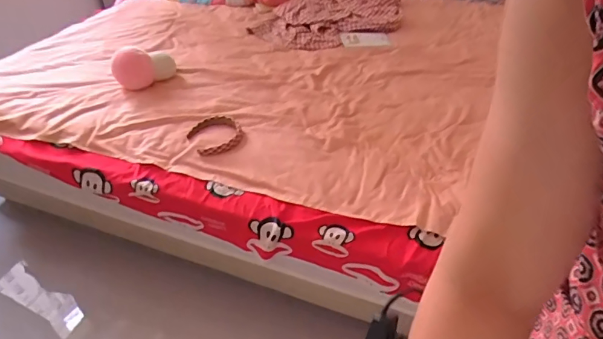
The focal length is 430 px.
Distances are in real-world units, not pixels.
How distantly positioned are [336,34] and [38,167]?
1.235 metres

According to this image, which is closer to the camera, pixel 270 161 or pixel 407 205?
pixel 407 205

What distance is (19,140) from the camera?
4.503 feet

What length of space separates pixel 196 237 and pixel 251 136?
13.62 inches

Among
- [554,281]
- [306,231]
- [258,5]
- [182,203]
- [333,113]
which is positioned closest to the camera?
[554,281]

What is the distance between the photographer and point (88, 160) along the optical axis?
128.3 cm

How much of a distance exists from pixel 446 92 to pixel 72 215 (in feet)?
4.621

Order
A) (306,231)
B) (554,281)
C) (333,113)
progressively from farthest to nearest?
(333,113) > (306,231) > (554,281)

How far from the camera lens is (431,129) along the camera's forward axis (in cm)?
136.6

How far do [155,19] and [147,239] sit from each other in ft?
3.379

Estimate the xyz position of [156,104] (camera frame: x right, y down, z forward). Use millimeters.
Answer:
(-487, -220, 1450)

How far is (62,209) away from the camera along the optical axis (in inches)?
61.92

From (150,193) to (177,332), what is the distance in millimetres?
1136

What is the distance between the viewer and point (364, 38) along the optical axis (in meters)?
1.850

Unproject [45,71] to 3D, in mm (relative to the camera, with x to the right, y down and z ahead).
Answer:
(-982, -376, 1655)

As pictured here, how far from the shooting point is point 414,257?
3.295 ft

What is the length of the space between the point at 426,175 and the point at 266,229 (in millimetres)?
459

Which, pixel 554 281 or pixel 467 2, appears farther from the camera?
pixel 467 2

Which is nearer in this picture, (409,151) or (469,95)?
(409,151)

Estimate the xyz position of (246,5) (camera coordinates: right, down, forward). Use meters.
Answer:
(-0.268, -0.799, 2.099)

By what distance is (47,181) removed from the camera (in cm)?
137.5

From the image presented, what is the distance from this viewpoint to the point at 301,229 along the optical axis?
1091mm

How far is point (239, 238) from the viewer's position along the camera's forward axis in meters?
1.172
